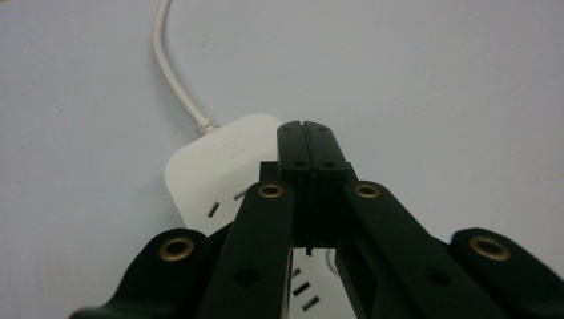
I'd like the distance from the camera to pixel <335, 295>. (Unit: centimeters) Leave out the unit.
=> 11.3
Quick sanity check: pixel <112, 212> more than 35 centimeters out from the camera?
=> no
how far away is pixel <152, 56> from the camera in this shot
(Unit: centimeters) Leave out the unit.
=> 22.3
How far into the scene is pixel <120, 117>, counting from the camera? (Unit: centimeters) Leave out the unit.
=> 19.3
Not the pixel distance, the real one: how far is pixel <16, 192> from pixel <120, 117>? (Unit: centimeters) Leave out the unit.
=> 7.0
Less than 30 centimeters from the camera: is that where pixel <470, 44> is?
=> yes
